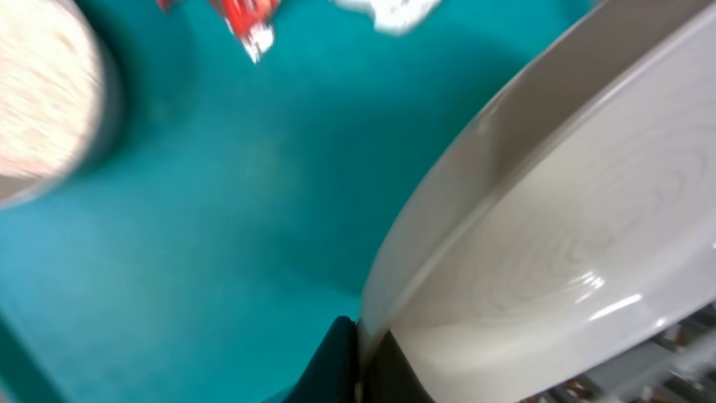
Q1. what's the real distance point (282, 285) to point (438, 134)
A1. 5.4 in

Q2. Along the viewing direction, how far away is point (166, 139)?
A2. 8.5 in

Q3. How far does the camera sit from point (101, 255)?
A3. 8.7 in

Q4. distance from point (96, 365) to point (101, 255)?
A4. 2.7 in

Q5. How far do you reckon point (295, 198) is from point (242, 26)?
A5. 4.0 in

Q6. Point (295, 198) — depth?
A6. 9.0 in

